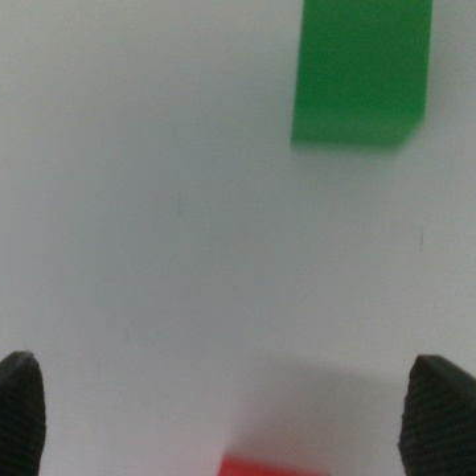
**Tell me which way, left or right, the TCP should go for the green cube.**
right

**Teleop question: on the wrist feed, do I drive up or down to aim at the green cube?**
up

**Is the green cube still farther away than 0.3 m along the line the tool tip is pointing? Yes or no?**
No.

